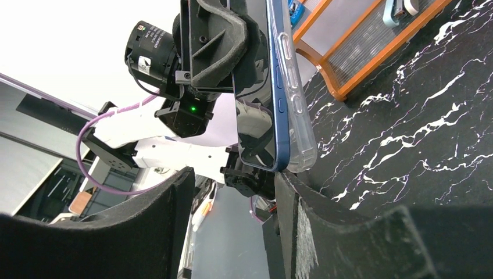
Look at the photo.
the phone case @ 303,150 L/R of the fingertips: right
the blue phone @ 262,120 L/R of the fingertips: right
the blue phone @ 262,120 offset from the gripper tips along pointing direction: 17 millimeters
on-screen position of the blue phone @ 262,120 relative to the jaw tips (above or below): above
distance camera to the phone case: 132 millimeters
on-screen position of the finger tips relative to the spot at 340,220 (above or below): above
